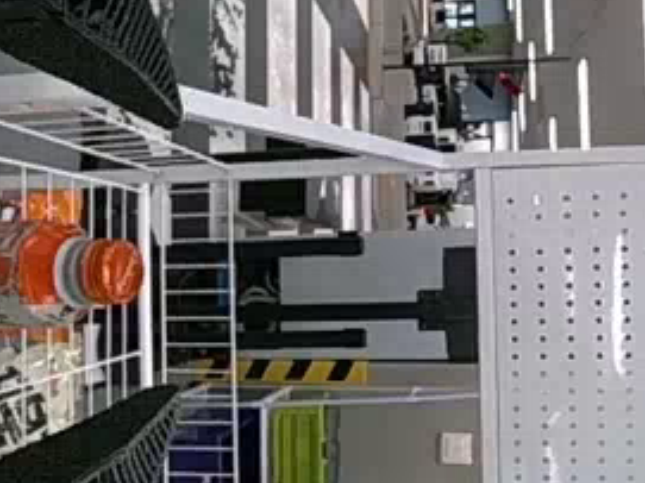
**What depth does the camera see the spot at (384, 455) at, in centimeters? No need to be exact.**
Roughly 214 cm.

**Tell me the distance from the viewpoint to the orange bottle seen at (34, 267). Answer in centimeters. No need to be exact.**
The depth is 30 cm.

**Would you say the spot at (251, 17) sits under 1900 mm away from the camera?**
no

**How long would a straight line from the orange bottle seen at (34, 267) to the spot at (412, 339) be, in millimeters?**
Around 1968 mm, point to point.

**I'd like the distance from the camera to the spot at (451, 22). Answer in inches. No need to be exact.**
The spot at (451, 22) sits about 382 in away.

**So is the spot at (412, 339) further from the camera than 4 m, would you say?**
no

